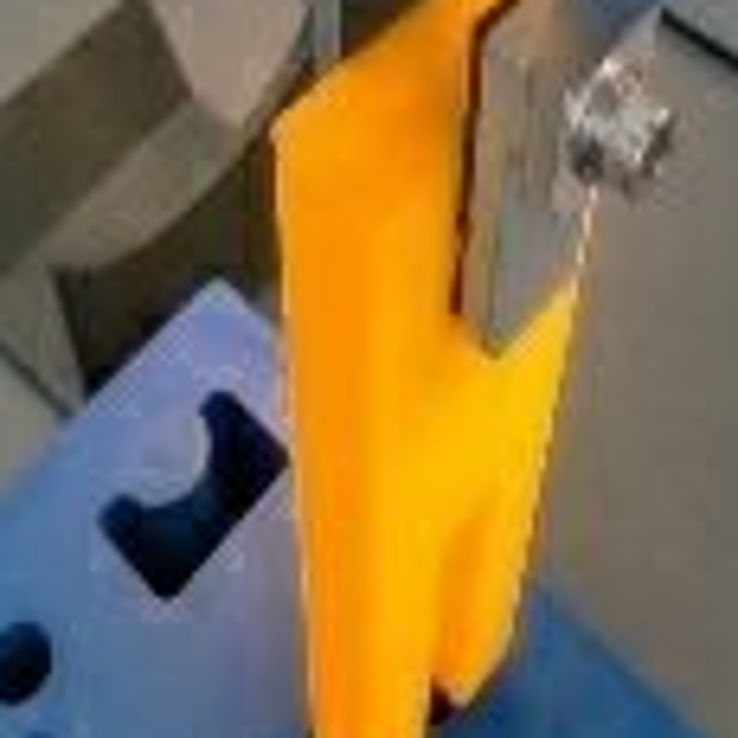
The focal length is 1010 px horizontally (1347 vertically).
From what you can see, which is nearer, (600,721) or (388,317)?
(388,317)

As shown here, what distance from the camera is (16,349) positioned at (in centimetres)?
37.1

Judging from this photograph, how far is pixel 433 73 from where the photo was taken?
0.131 m

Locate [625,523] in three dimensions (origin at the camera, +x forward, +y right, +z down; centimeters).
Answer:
(34.3, 8.8, 4.0)

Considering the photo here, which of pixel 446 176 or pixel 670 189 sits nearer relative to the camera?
pixel 446 176

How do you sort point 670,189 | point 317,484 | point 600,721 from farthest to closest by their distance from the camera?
point 670,189 > point 600,721 > point 317,484

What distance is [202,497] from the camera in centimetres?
29.7

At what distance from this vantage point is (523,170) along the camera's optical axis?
11.6 cm

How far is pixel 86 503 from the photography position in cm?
28.8

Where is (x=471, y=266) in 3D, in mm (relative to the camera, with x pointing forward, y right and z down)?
(128, 13, -10)

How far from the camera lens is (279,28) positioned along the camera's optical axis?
0.467 m

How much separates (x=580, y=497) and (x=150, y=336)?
153 mm

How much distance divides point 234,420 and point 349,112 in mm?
193

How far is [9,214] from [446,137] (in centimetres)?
29.9

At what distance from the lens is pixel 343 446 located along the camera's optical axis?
150mm

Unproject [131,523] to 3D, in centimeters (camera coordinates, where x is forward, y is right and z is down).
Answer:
(29.5, -7.0, 3.4)

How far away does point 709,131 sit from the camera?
1.432 ft

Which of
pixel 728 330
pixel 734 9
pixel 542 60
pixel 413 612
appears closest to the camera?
pixel 542 60

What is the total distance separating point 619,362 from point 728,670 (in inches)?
3.83

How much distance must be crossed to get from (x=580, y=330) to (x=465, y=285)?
10.33 inches

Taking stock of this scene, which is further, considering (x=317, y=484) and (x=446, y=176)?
(x=317, y=484)

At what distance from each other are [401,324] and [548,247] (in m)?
0.021

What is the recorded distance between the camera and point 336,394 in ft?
0.471
